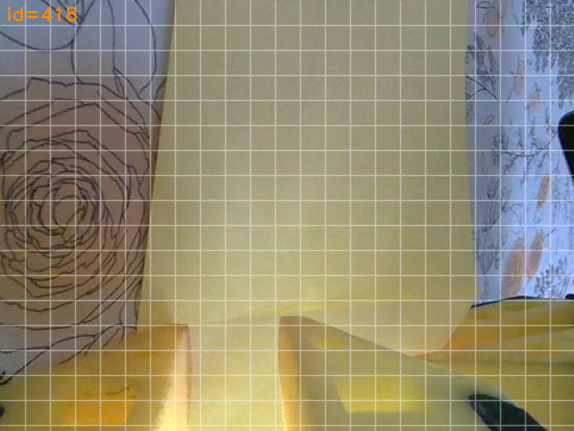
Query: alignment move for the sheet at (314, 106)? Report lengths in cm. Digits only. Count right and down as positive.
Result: (+1.8, -3.2)
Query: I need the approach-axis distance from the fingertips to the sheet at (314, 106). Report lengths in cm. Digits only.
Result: 3.9
